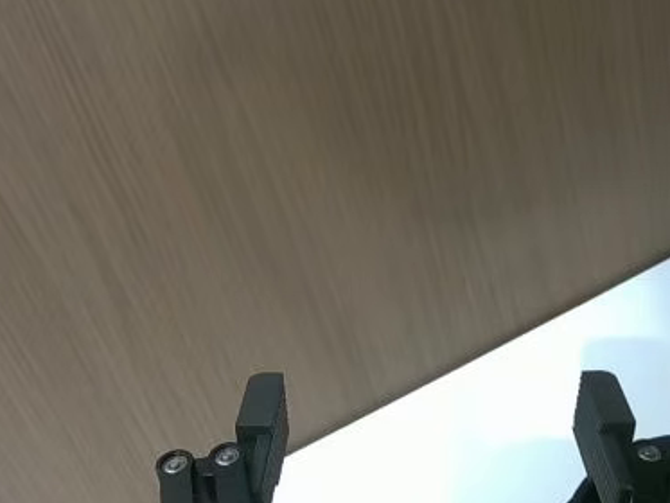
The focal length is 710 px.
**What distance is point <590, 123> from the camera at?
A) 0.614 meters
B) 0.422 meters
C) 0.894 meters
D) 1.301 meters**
B

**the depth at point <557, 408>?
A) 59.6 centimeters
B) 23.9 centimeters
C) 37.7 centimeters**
C

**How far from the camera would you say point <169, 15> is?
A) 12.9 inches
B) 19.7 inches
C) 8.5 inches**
A

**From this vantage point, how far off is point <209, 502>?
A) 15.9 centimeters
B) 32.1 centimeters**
A

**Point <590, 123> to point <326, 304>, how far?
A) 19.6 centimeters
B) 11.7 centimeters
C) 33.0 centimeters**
A

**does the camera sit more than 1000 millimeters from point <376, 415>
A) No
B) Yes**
A

